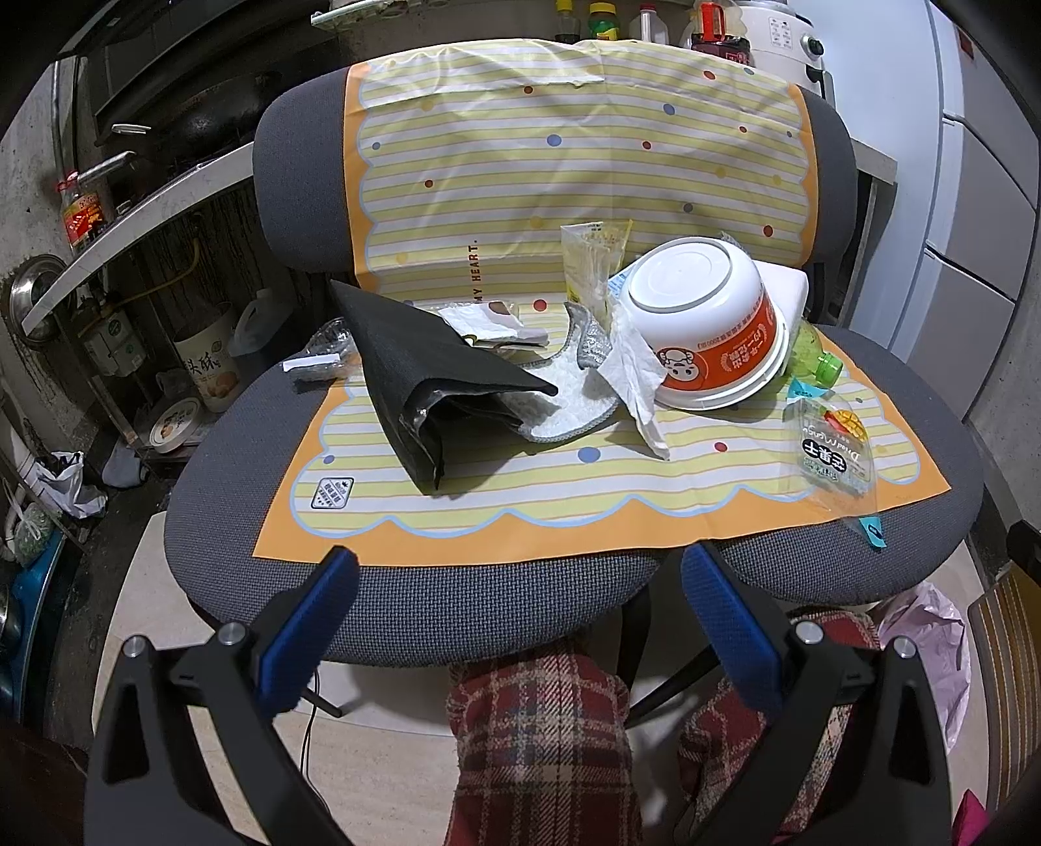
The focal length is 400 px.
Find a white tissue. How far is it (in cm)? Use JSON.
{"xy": [630, 368], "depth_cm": 24.0}
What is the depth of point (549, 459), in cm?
27.0
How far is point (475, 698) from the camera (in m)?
0.225
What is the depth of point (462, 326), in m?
0.348
